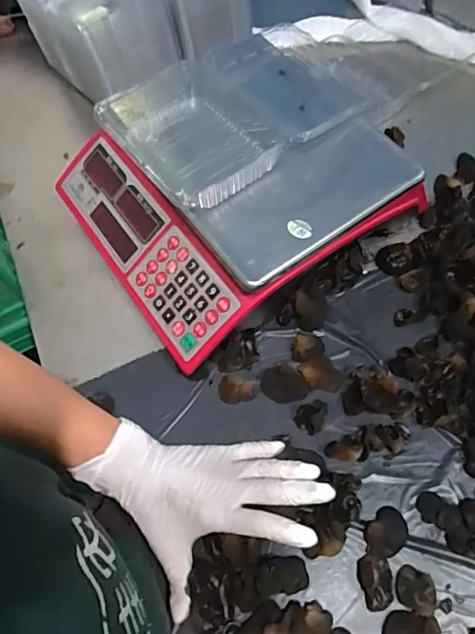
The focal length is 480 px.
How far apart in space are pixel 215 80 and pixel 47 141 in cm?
27.3

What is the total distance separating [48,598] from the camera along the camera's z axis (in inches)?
9.42

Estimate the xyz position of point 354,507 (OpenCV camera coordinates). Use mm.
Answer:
(102, 162, 418)

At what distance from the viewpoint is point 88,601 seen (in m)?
0.271

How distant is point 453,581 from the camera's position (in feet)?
1.306

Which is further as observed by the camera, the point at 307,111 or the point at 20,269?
the point at 20,269

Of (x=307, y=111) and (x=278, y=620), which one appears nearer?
(x=278, y=620)

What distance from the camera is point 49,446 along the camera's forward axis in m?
0.388

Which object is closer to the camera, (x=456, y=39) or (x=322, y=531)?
(x=322, y=531)

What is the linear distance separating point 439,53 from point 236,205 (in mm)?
469

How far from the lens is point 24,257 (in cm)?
59.7

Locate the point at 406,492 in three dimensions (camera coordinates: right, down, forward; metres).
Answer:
(0.153, 0.156, 0.430)

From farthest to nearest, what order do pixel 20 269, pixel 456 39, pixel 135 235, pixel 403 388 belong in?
pixel 456 39 → pixel 20 269 → pixel 135 235 → pixel 403 388

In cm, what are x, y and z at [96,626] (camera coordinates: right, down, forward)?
(-7.1, 15.7, 26.5)

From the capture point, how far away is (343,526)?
1.340 feet

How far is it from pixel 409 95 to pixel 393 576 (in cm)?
56.9

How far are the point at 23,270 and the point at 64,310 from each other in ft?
0.268

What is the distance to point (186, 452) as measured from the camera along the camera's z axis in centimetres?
43.3

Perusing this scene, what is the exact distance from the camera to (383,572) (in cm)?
40.1

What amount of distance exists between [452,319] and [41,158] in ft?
1.806

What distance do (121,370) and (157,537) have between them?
0.572 feet

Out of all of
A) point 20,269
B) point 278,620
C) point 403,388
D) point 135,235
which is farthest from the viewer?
point 20,269

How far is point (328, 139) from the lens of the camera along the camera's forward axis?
48.5 centimetres
